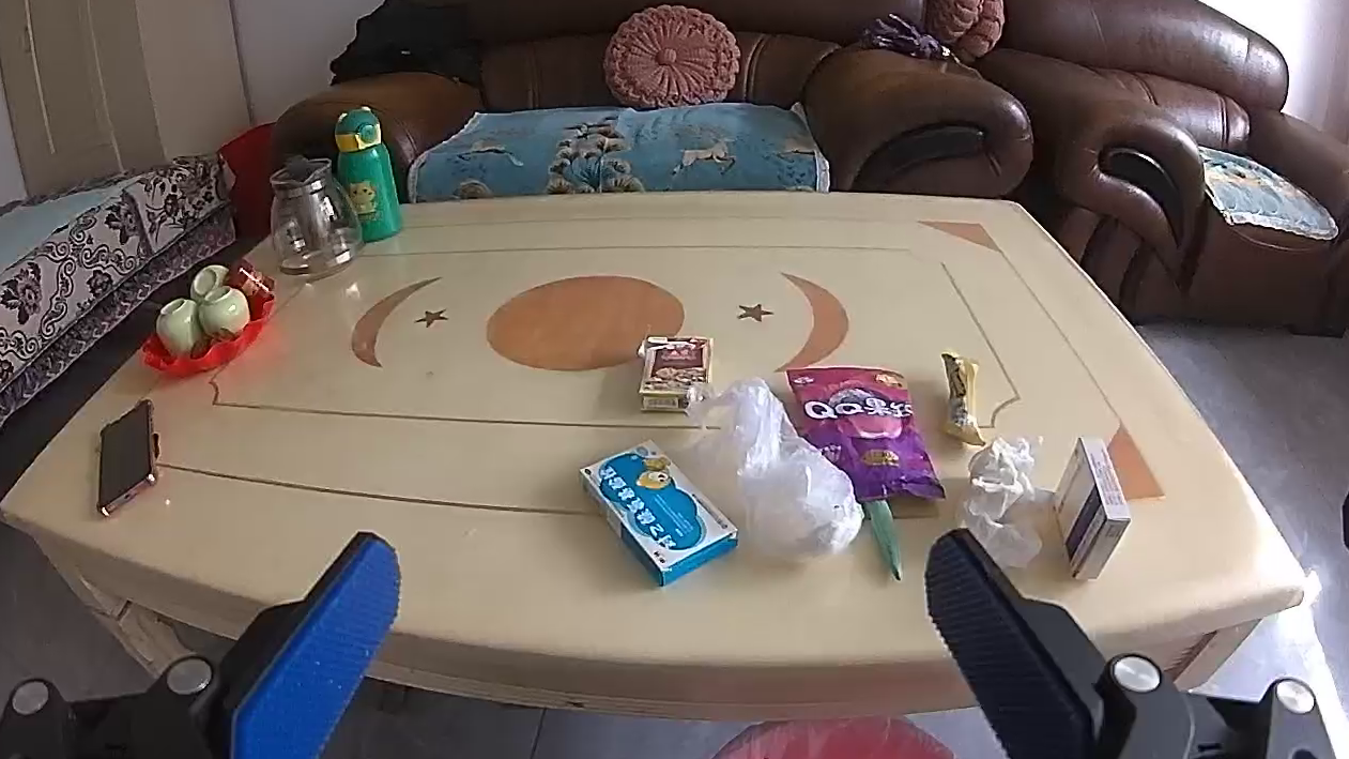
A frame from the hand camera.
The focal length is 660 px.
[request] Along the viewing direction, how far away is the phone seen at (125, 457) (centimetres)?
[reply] Maybe 49.3 centimetres.
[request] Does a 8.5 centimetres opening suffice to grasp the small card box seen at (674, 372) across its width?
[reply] yes
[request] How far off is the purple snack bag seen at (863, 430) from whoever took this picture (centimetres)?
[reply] 48.6 centimetres.
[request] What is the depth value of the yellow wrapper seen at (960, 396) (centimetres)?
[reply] I'd say 51.1 centimetres.
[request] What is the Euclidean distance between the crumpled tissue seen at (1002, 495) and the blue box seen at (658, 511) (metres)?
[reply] 0.233 metres
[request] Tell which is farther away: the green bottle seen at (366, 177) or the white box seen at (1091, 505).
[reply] It would be the green bottle.
